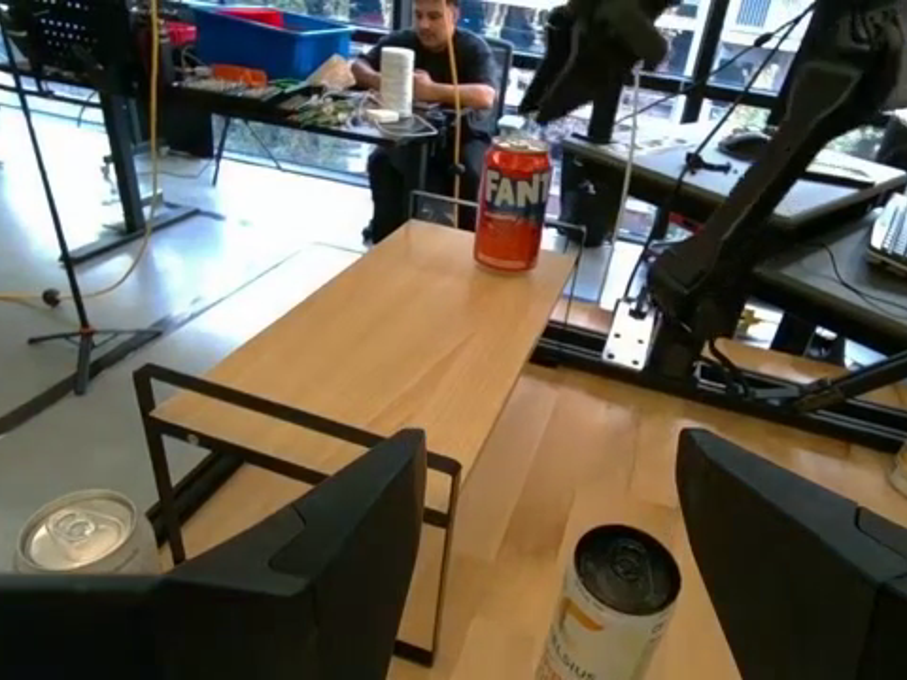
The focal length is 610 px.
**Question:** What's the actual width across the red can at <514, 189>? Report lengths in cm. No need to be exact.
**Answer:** approx. 6 cm

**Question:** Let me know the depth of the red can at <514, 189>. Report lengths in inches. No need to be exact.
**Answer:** approx. 22 in

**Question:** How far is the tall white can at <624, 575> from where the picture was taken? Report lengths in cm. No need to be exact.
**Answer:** approx. 30 cm

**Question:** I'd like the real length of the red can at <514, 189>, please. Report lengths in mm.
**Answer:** approx. 123 mm

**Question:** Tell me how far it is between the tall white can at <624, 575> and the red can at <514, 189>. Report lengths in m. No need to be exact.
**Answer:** approx. 0.37 m

